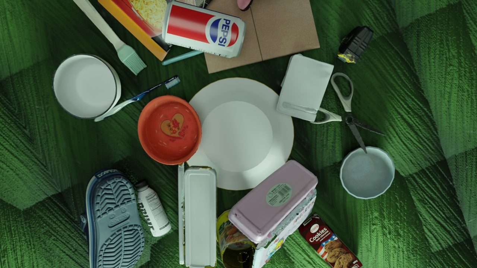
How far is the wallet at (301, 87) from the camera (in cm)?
64.7
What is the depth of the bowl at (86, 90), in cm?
63.3
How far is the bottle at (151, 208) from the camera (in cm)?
69.0
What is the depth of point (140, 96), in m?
0.656
